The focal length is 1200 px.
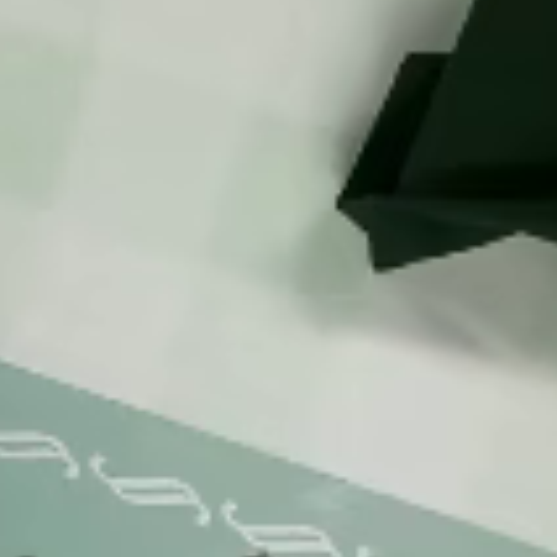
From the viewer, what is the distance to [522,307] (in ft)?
1.028

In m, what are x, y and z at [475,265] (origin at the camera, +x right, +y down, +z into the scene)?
(0.049, -0.003, 0.313)

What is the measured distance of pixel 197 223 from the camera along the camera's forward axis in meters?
0.312

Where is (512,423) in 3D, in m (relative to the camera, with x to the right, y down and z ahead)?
(0.059, 0.037, 0.315)

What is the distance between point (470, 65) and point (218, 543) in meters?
0.137

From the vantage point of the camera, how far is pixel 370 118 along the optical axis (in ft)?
1.017

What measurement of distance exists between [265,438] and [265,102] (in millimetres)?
87

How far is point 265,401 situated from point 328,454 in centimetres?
2.1

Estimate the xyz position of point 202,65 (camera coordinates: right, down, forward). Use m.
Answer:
(-0.020, -0.054, 0.310)

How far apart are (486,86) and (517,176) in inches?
0.89

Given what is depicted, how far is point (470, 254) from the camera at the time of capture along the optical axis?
31.3 centimetres

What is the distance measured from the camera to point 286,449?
0.316 m

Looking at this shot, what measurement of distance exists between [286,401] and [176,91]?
0.085 meters

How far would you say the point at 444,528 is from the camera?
0.317 meters

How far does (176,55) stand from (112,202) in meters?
0.041

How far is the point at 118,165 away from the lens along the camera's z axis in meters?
0.312

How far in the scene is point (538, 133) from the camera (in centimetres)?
30.1

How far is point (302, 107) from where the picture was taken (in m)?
0.310
